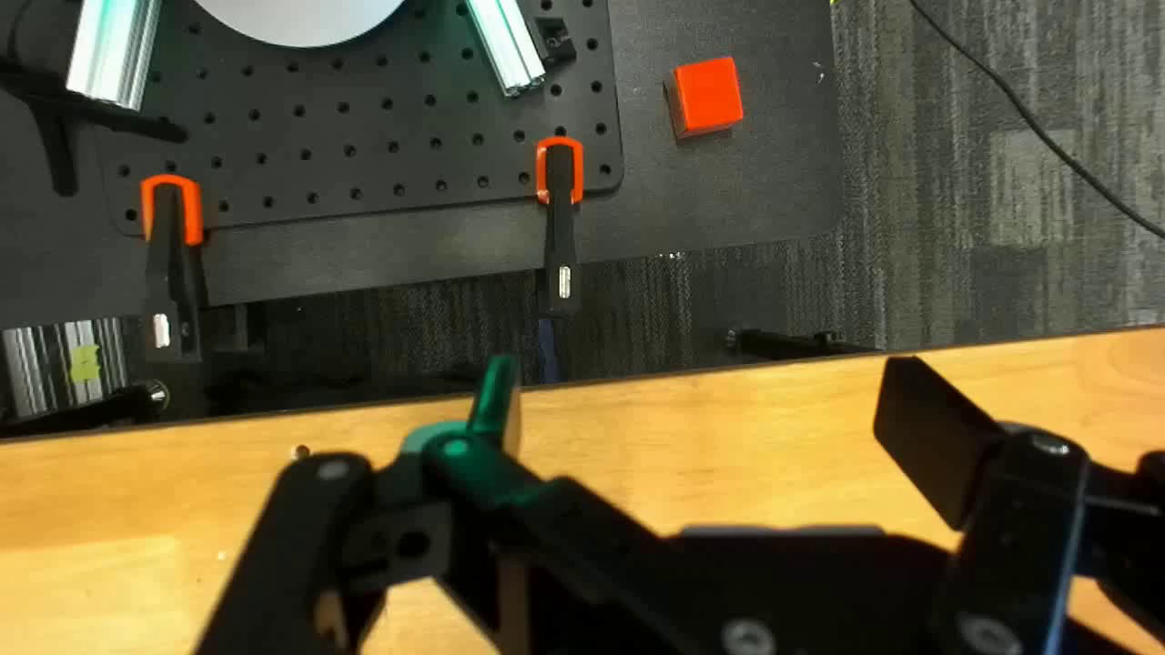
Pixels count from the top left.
Where in the image do you see a red cube, and how far from the camera (in millimetres)? Answer in JSON.
Answer: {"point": [709, 95], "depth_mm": 413}
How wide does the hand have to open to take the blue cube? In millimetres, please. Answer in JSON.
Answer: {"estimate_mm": null}
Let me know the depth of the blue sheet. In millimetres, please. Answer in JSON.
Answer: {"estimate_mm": null}
